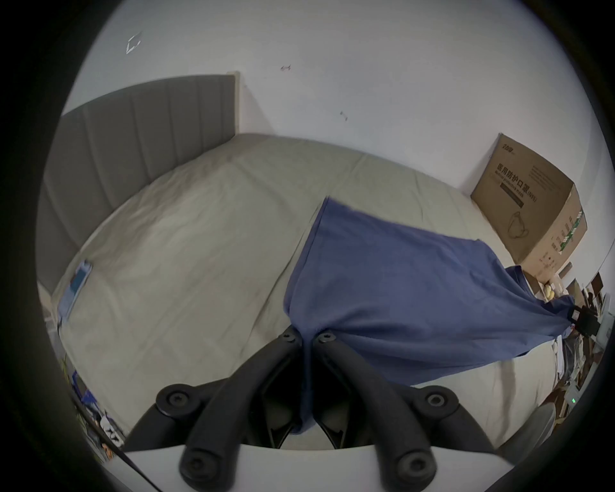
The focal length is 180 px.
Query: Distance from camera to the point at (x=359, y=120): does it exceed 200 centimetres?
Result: No.
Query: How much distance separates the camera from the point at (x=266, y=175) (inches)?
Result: 19.6 inches.
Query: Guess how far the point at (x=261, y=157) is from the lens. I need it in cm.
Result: 60.1 centimetres.
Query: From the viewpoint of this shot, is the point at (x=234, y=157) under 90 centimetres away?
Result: Yes.
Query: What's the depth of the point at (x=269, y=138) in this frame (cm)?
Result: 81.5 centimetres.
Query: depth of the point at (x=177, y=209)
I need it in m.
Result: 0.353 metres.
